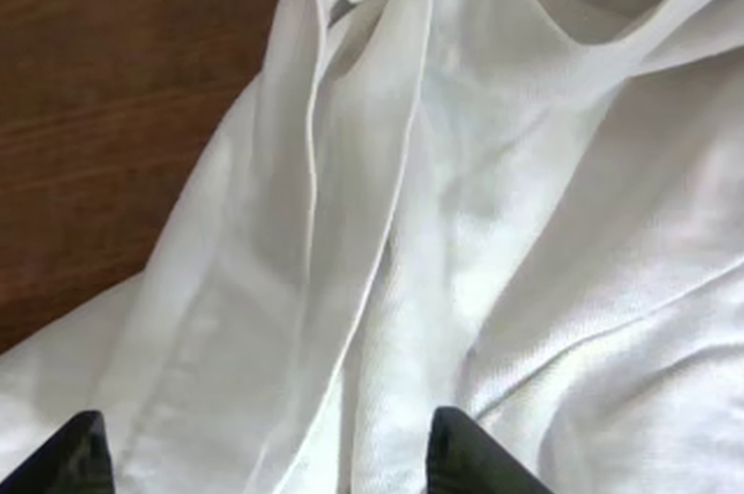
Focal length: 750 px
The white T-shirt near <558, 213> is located 76 millimeters from the end effector's fingertips.
